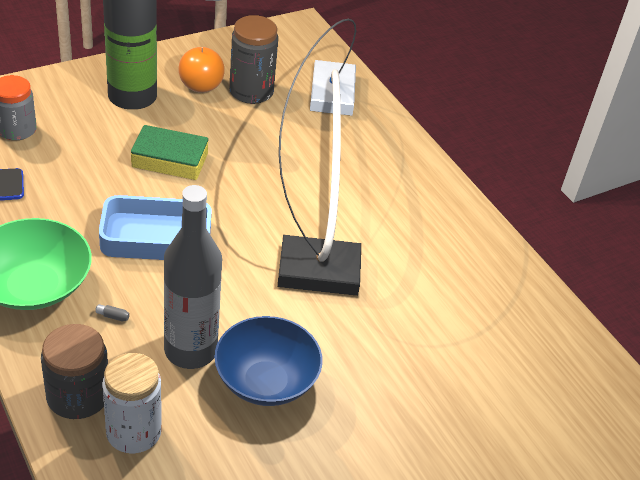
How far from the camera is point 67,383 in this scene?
1.325 metres

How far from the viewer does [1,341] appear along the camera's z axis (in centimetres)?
146.5

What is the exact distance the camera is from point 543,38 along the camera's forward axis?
130.72 inches

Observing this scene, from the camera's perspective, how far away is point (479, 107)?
9.933 feet

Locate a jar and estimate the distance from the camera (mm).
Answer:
(253, 59), 1827 mm

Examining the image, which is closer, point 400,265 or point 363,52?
point 400,265

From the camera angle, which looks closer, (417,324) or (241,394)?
(241,394)

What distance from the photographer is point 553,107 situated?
306.5 cm

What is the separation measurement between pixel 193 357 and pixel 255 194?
37.8 centimetres

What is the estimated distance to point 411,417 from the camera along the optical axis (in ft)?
4.743

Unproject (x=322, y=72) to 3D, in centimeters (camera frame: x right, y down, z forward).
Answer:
(0.5, -31.3, 194.7)

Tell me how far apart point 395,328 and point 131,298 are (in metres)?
0.395

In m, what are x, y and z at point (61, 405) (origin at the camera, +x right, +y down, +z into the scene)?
(-0.338, 0.216, 1.362)

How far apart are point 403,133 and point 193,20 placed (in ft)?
4.884

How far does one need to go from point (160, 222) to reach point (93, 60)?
0.453 metres

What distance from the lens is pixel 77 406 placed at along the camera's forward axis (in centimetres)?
136.1

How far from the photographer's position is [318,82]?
1.924 metres

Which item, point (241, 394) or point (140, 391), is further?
point (241, 394)
